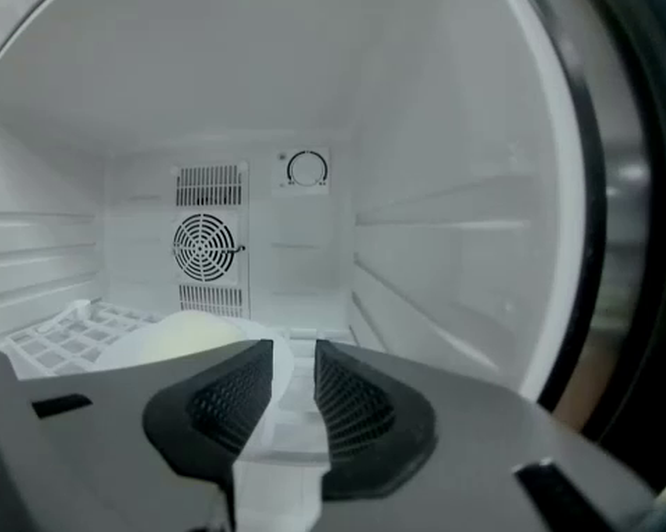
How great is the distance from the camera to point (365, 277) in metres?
0.188

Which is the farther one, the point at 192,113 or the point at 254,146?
the point at 254,146

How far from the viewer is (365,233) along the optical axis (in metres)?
0.186

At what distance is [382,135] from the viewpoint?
0.436 feet

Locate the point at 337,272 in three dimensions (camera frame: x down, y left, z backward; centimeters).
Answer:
(0.7, -0.6, -24.6)

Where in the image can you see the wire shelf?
[59, 333]

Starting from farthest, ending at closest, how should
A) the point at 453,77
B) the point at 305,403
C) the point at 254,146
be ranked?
the point at 254,146 > the point at 305,403 > the point at 453,77

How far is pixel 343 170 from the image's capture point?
0.223 m

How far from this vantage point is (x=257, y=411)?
3.67 inches

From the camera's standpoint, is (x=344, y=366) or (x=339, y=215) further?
(x=339, y=215)

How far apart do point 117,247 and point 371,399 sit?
34.8 cm

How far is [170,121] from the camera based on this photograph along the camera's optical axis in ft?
0.486

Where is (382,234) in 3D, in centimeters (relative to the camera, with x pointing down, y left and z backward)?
(-2.2, -3.5, -14.9)

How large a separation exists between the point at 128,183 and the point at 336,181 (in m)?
0.284

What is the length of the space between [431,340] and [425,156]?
82 millimetres

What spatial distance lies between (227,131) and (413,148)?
20.6cm

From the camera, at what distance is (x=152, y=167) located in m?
0.193

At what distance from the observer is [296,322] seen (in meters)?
0.254
